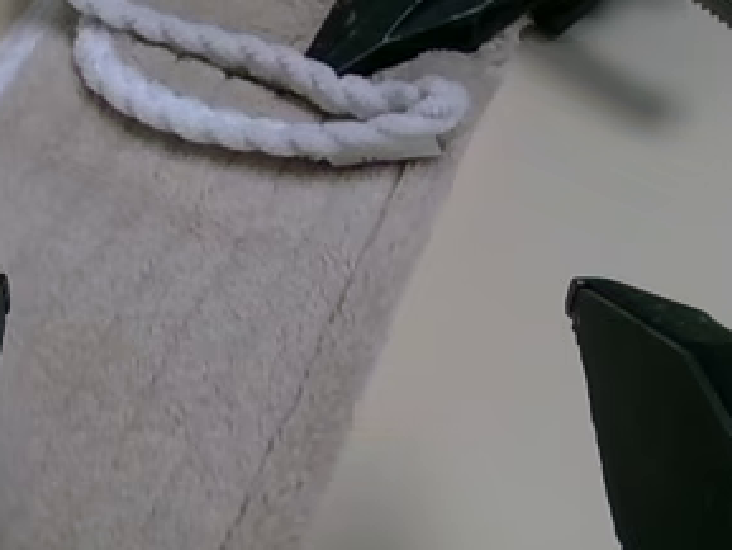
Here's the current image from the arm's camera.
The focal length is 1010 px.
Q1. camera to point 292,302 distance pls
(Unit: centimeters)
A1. Its depth is about 22.5 cm.

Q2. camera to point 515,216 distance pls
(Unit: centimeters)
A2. Its depth is about 25.4 cm.

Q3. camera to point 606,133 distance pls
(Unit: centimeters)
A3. Its depth is about 27.6 cm.

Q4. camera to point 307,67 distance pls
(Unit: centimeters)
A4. Its depth is about 25.6 cm.

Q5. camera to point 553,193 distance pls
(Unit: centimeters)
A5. Its depth is about 26.0 cm.

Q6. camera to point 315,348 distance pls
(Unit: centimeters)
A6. Its depth is about 22.0 cm.

